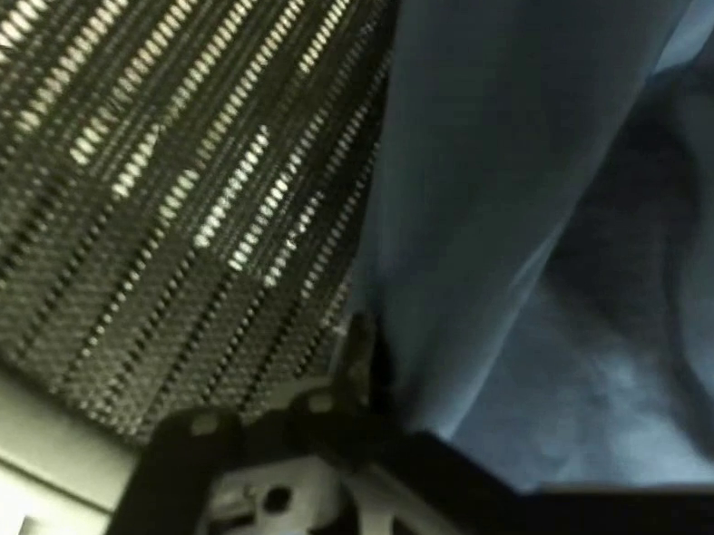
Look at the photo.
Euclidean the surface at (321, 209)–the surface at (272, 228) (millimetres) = 15
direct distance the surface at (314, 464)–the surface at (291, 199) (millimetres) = 70
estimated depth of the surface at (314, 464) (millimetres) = 112
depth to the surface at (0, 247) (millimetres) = 122
